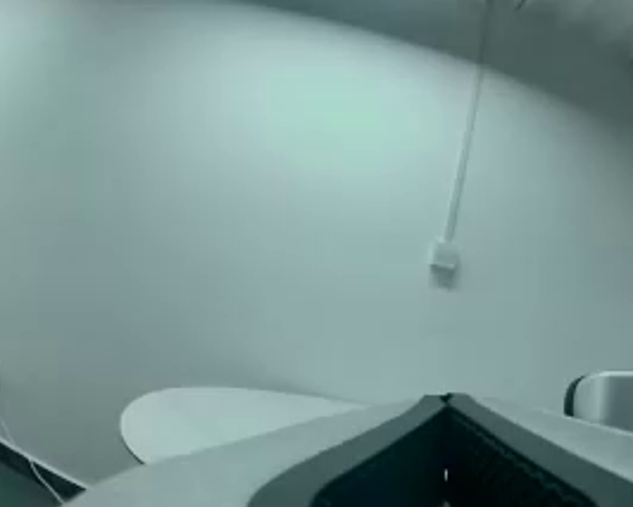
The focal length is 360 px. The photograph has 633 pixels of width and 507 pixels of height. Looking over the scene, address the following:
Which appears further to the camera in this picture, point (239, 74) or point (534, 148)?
point (239, 74)

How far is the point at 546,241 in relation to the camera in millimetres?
1202

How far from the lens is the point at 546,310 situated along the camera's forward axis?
1182 millimetres

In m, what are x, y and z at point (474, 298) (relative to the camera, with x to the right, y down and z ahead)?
(0.564, 0.177, 1.223)

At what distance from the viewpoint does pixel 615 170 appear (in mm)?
1181

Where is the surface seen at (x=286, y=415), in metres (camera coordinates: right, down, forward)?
(-0.106, 0.476, 1.075)

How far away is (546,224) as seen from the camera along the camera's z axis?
1.207 m

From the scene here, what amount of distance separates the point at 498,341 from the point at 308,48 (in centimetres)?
138.7

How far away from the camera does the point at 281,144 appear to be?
4.438 feet

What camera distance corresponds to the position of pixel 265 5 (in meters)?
1.422

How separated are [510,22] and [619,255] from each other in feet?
3.990

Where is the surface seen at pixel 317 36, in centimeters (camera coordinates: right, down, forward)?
(-4.4, -88.5, 138.1)

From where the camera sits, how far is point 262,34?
1407mm

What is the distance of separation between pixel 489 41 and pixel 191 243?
58.13 inches

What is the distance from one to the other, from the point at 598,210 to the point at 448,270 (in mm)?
735

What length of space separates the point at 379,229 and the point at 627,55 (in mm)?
1622

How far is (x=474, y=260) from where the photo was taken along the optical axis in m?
1.233

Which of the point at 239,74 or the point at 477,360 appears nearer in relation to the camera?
the point at 477,360

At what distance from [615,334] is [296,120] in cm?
157.9

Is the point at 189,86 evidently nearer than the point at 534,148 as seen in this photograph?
No

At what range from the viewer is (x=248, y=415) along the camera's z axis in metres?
1.026
